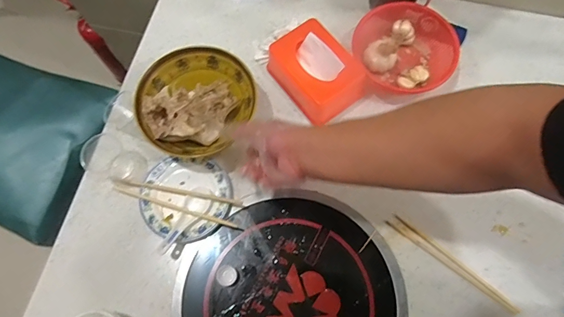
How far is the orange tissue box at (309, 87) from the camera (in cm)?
71.3
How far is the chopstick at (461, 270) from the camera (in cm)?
63.9
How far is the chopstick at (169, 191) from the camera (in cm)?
67.1
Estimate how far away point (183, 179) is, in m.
0.66
